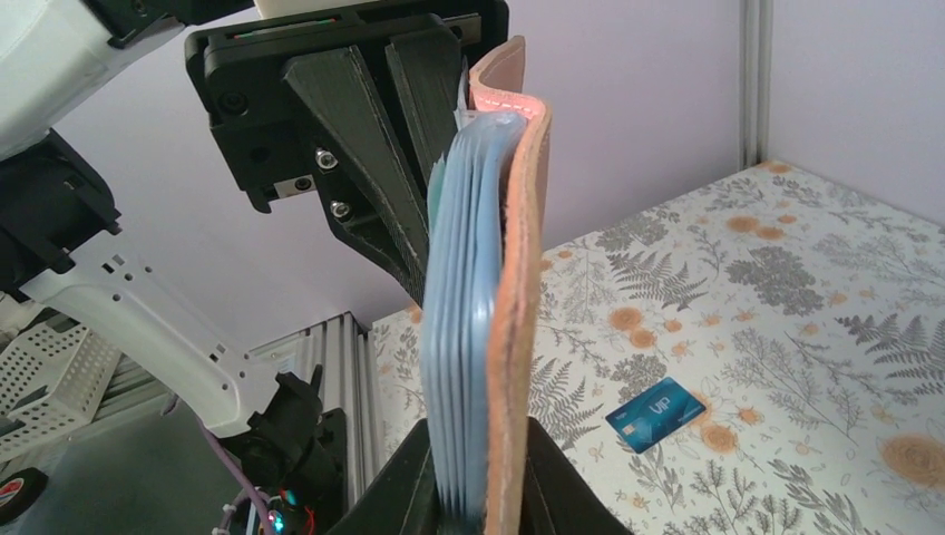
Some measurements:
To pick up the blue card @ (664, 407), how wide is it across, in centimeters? 5.0
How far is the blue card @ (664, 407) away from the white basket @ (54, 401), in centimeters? 87.8
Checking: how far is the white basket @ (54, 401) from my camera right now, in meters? 0.729
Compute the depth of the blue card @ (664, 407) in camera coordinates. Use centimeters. 48.5
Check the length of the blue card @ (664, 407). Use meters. 0.085
